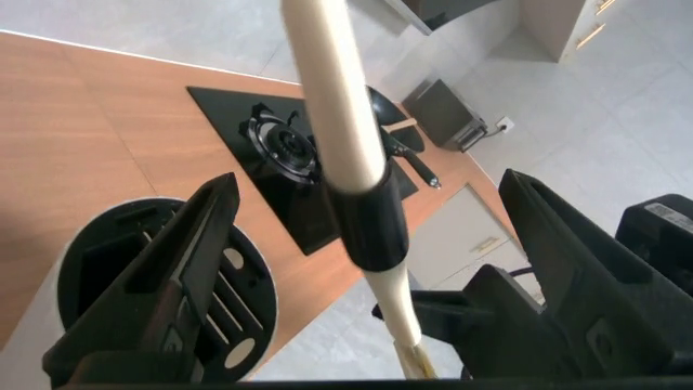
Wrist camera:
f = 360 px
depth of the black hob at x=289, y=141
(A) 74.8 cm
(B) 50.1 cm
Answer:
(A) 74.8 cm
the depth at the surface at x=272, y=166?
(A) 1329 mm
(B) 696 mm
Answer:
(B) 696 mm
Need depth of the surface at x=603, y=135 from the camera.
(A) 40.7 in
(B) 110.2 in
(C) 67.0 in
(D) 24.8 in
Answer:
(C) 67.0 in
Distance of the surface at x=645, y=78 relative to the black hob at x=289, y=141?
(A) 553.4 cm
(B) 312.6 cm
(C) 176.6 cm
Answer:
(C) 176.6 cm
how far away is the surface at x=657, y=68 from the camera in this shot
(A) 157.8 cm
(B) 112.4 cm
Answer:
(A) 157.8 cm
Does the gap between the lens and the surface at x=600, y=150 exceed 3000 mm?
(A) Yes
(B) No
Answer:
(B) No
